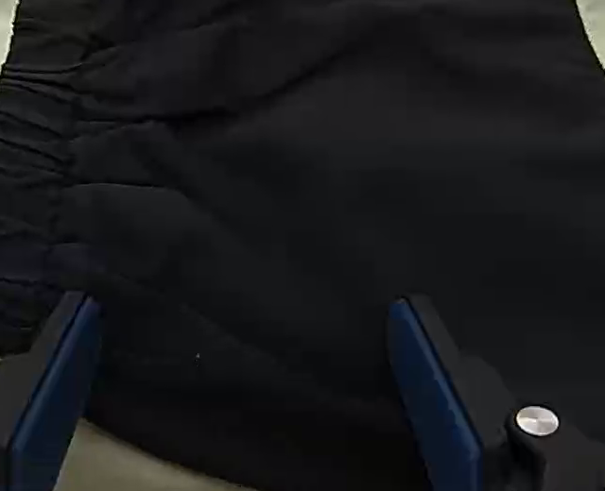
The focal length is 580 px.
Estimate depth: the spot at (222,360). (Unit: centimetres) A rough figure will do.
12

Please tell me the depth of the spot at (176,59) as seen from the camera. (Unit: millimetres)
149

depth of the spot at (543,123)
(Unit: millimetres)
154

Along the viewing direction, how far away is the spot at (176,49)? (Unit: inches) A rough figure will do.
6

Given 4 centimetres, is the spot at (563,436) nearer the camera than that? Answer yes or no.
no

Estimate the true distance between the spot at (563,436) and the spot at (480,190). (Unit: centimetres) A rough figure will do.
8

